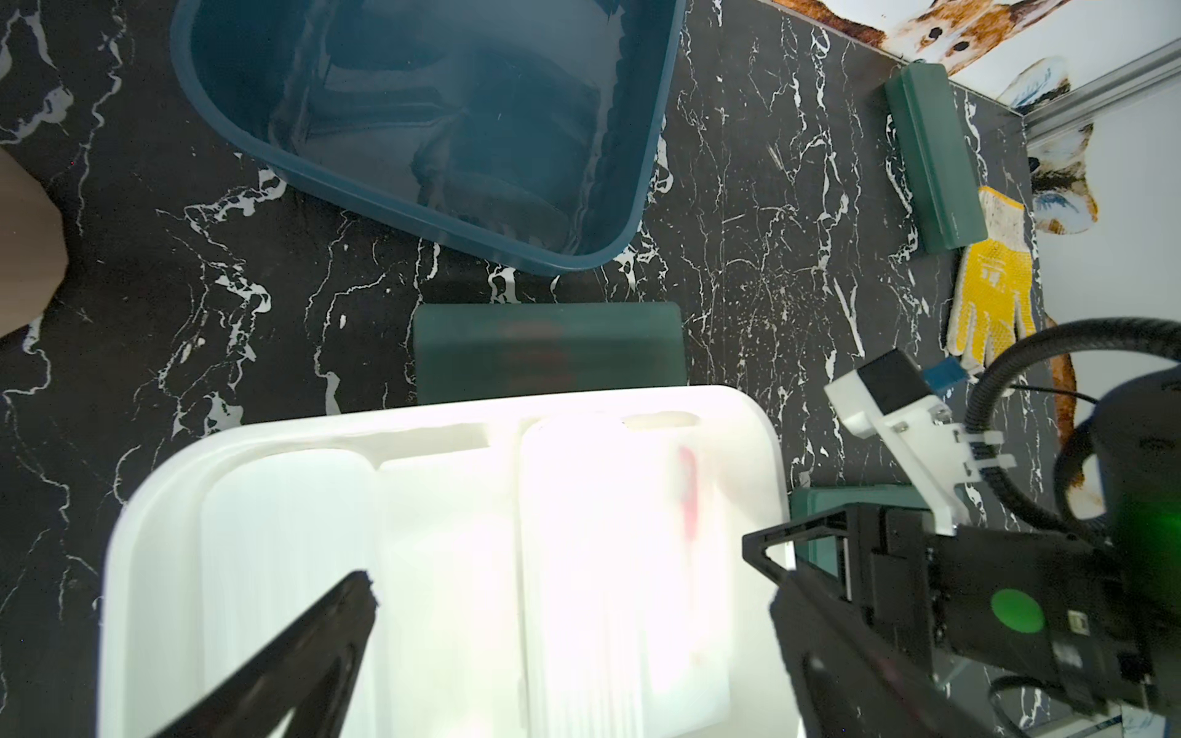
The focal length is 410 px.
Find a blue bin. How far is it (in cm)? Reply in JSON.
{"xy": [469, 119], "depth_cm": 30.7}
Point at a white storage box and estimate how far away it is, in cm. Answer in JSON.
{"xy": [543, 526], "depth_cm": 26.5}
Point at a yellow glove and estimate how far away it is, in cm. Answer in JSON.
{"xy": [990, 309], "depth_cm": 48.5}
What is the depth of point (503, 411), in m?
0.22
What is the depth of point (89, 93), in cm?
23.5
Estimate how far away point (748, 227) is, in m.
0.39
